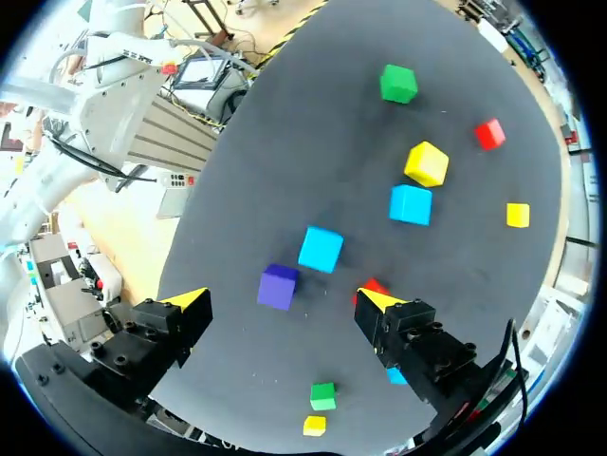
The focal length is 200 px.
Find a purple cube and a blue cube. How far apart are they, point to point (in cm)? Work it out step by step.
Purple cube: pixel (279, 279), depth ≈ 16.2 cm
Blue cube: pixel (319, 254), depth ≈ 15.6 cm
Difference across the image ≈ 3.9 cm
Depth difference = 16.2 - 15.6 = 0.6 cm
Straight-line distance = sqrt(difference across the image^2 + depth difference^2) = sqrt(3.9^2 + 0.6^2) = 3.9 cm
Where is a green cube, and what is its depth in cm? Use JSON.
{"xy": [399, 85], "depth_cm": 13.6}
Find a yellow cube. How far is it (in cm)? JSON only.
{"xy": [427, 165], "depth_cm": 13.8}
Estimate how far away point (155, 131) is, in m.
0.33
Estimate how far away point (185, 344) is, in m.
0.07
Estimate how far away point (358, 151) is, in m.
0.17
